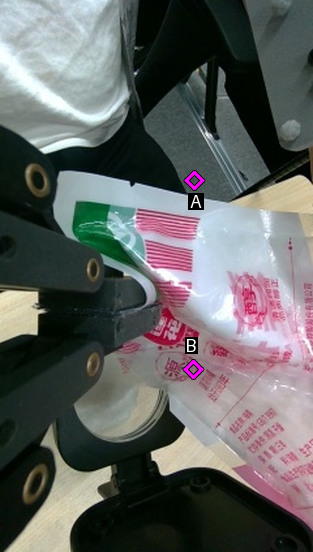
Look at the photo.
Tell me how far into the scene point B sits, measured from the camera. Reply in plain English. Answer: Maybe 14.5 cm.
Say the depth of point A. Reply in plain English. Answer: I'd say 124.6 cm.
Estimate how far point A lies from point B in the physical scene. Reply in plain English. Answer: 120.6 cm
